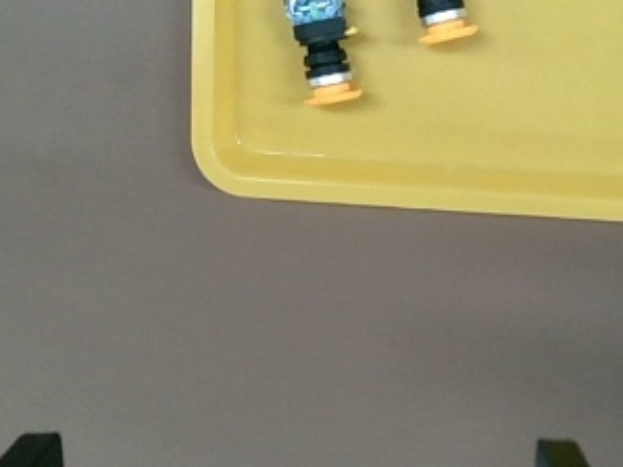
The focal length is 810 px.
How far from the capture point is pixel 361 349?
0.586 meters

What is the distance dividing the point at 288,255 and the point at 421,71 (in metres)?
0.158

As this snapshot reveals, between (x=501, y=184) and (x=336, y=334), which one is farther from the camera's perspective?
(x=336, y=334)

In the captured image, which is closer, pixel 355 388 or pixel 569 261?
pixel 569 261

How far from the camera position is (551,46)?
1.674 ft

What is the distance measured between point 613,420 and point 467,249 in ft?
0.540

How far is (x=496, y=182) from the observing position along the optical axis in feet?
1.731

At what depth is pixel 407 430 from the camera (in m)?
0.599

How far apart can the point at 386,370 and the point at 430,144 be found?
16.6cm

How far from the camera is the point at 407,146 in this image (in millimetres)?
542

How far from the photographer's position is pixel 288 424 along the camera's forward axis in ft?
2.000

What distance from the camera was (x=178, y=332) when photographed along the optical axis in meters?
0.601

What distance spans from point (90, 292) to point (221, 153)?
15.3cm

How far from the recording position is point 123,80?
55.4cm

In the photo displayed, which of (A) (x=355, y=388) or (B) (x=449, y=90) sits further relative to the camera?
(A) (x=355, y=388)

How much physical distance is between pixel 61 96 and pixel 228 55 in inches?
4.93

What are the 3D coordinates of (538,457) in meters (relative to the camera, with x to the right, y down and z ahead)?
(0.041, 0.040, 0.147)

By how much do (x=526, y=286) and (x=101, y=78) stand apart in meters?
0.326

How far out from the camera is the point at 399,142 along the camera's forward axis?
0.542m

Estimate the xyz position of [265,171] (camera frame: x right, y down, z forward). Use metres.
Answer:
(-0.030, -0.042, 0.540)

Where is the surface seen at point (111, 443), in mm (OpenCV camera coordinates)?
(-150, 157, 633)
